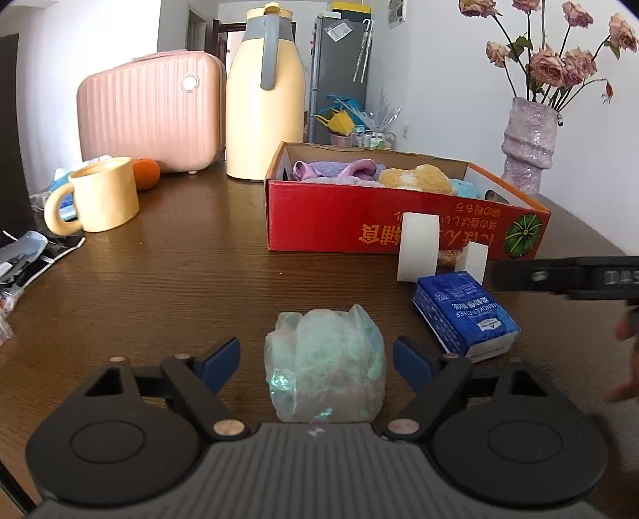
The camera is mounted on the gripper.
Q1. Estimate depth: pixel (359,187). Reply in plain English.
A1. It's 10.0 inches away.

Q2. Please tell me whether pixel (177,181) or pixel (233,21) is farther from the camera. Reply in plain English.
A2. The more distant is pixel (233,21).

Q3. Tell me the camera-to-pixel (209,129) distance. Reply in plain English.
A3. Close to 18.5 inches.

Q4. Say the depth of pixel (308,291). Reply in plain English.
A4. About 9.5 inches.

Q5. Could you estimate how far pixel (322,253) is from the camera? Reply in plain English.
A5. 11.5 inches or so.

